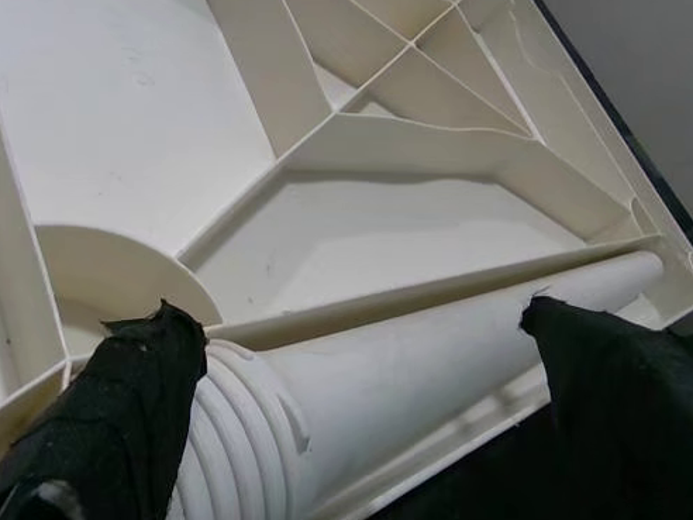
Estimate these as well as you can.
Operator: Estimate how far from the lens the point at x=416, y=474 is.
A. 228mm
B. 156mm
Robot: B
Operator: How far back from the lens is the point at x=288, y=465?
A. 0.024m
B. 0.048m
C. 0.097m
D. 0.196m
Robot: C
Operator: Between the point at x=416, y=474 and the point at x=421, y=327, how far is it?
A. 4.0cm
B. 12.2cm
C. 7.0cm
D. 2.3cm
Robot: A
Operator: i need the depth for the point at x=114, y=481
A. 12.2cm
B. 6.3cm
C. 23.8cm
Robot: B
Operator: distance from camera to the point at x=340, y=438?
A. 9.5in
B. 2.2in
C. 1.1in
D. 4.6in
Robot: D
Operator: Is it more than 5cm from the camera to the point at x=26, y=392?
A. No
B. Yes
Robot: B
